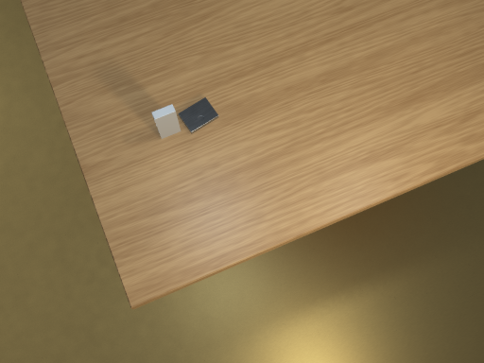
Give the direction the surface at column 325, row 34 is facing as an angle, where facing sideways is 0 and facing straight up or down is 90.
90 degrees
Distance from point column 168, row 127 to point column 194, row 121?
5.8cm
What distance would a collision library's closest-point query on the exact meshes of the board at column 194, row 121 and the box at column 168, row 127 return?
1.1cm
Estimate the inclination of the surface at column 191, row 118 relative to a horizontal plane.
0 degrees
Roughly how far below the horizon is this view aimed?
72 degrees
